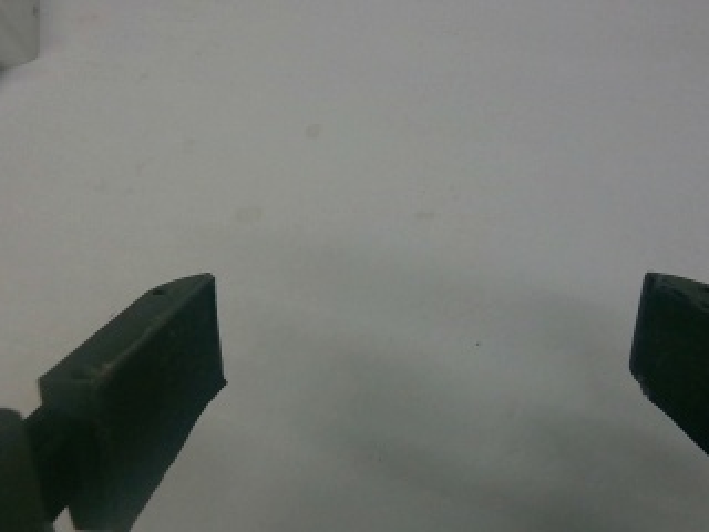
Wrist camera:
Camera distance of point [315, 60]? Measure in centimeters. It's about 21 centimeters away.
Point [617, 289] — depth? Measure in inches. It's 5 inches away.
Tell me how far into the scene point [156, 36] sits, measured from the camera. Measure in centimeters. The camera is 23 centimeters from point [156, 36].
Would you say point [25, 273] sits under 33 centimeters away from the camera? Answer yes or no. Yes.
